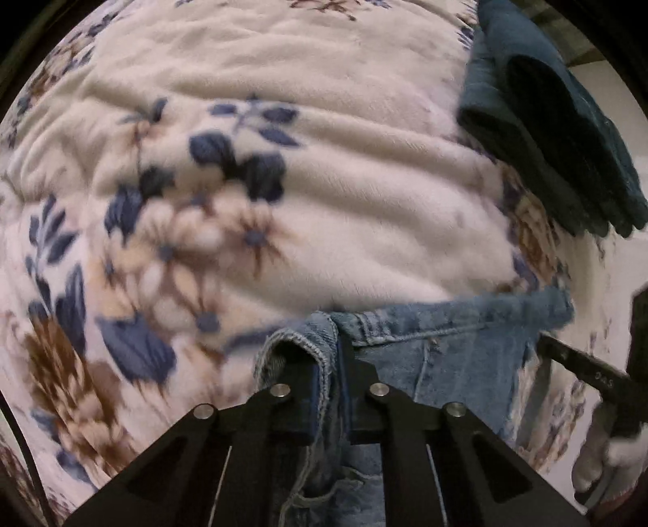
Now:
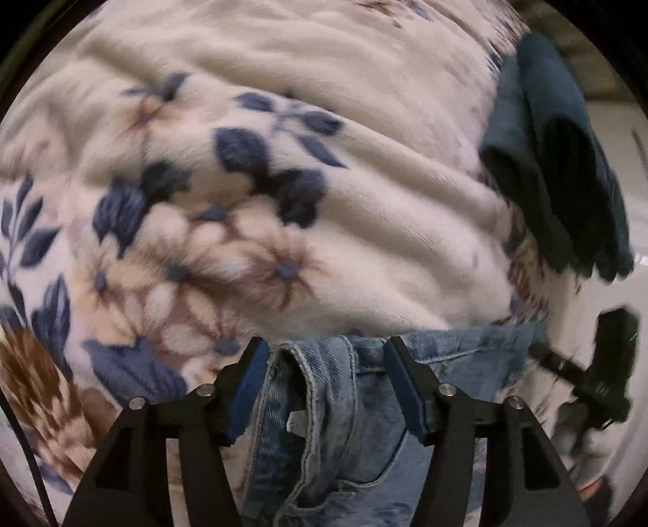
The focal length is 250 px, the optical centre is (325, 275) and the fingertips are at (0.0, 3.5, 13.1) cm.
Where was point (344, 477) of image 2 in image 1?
[348, 464]
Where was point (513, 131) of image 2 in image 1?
[483, 89]
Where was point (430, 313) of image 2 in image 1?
[420, 277]
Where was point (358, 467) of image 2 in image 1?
[357, 452]
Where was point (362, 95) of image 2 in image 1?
[316, 84]
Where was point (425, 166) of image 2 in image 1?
[383, 133]
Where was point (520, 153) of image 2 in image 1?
[492, 107]
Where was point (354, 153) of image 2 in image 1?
[310, 134]
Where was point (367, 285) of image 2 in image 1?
[339, 248]
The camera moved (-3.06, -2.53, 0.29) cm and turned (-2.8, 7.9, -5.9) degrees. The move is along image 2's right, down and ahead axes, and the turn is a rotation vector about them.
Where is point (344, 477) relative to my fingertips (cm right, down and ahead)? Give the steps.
In image 1: (348, 464)
Lens distortion: too large to triangulate
Depth ≈ 12.3 cm
Right of the camera ≈ 1.3 cm
Down from the camera ≈ 13.2 cm
From the fingertips = (right, down, depth) - fingertips = (1.3, 13.2, 12.3) - (0.0, 3.5, 13.1) = (1.3, 9.7, -0.8) cm
Between the fingers? no
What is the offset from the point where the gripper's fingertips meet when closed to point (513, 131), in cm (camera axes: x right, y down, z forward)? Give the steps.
In image 1: (483, 89)
Lens distortion: noticeable, but triangulation still works here
With the camera's turn undone = (483, 89) rotated by (2.8, -7.9, 5.9) degrees = (460, 100)
Shift in x = 460 - 513 = -53 px
Pixels from centre = 460 - 325 = 135 px
Depth = (focal length · move right - pixels from centre · move ahead) / shift = (250 · (-3.06) - 135 · 0.29) / (-53) = (-765 - 39.15) / (-53) = -804.15 / (-53) = 15.2 cm
Right of the camera ≈ 17.6 cm
Down from the camera ≈ -13.5 cm
From the fingertips = (right, down, depth) - fingertips = (17.6, -13.5, 15.2) - (0.0, 3.5, 13.1) = (17.6, -17.0, 2.1) cm
Between the fingers? no
